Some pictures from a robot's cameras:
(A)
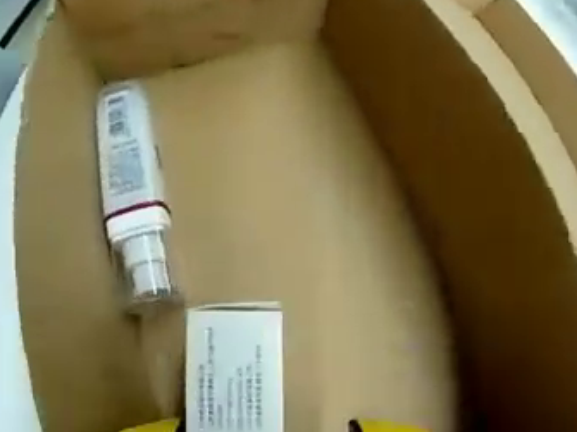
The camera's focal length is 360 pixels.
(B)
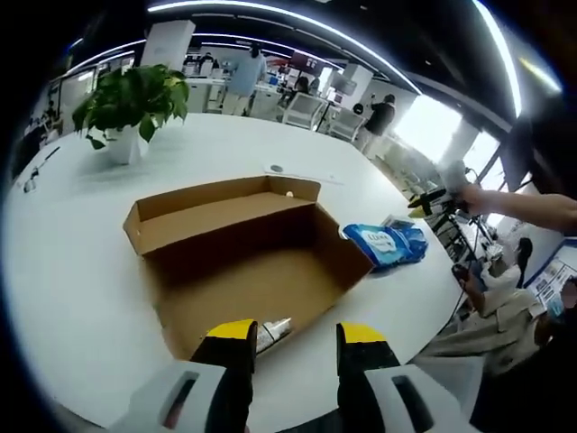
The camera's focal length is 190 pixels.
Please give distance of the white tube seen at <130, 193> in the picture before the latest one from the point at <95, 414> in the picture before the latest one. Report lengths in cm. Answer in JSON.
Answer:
{"estimate_cm": 9.0}
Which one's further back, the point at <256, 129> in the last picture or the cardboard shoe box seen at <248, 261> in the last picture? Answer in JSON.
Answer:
{"estimate": "point at <256, 129> in the last picture"}
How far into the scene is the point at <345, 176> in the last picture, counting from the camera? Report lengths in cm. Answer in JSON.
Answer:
{"estimate_cm": 70.2}
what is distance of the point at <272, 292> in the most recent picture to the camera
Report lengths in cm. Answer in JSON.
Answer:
{"estimate_cm": 28.3}
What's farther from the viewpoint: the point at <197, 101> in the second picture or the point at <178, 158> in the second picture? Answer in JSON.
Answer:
{"estimate": "point at <197, 101> in the second picture"}
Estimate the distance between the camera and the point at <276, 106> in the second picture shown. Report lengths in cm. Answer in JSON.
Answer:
{"estimate_cm": 238.0}
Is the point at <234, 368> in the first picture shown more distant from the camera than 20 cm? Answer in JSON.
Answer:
{"estimate": false}
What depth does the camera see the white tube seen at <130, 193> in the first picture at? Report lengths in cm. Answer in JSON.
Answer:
{"estimate_cm": 14.3}
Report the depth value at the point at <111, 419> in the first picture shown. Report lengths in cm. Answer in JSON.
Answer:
{"estimate_cm": 9.2}
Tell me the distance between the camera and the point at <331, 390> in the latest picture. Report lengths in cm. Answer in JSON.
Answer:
{"estimate_cm": 20.4}
